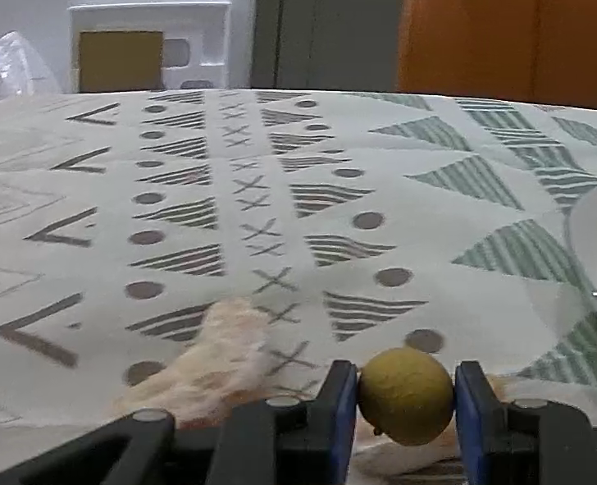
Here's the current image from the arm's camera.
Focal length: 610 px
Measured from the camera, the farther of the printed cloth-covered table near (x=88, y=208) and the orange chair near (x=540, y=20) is the orange chair.
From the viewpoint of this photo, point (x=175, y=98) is 49.8 centimeters away.
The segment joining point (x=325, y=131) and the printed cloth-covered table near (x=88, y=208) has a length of 18.8 centimeters.
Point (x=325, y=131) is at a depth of 45.0 centimeters.
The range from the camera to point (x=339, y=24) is 163.7 centimeters.
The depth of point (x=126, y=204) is 35.2 centimeters.
